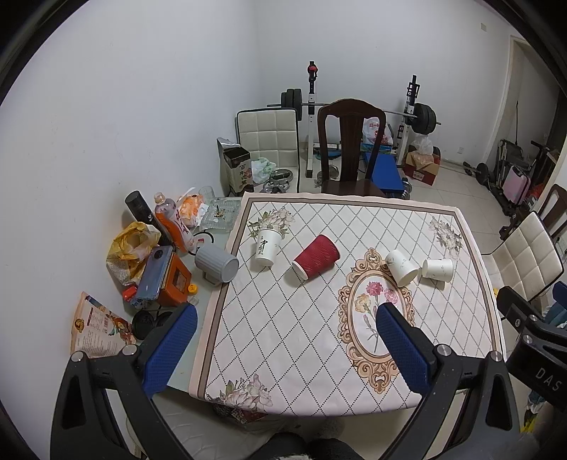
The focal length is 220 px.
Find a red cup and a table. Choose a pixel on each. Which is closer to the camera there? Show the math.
Red cup: pixel (316, 256), depth ≈ 54.8 cm
Table: pixel (319, 396), depth ≈ 38.9 cm
Comparison: 38.9 < 54.8
Closer: table
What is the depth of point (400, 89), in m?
1.632
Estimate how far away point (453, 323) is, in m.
0.443
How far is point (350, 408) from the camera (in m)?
0.359
